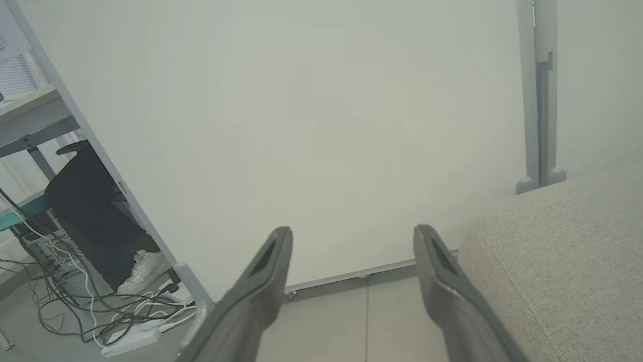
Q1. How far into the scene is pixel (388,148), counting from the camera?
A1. approximately 71.0 centimetres

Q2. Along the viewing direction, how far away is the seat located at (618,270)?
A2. approximately 24.6 centimetres

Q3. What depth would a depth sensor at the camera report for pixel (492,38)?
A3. approximately 60.3 centimetres

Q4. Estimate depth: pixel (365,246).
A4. approximately 81.7 centimetres

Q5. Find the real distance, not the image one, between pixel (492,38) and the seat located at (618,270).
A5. approximately 52.2 centimetres

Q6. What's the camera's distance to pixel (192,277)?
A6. approximately 91.5 centimetres

